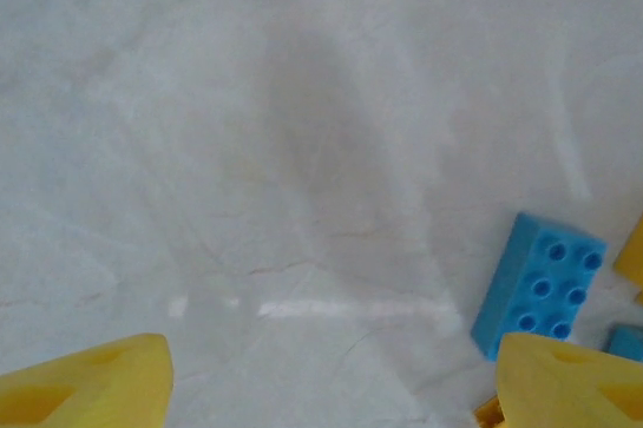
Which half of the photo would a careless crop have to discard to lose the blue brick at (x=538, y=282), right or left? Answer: right
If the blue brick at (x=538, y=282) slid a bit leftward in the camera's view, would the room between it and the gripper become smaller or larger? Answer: smaller
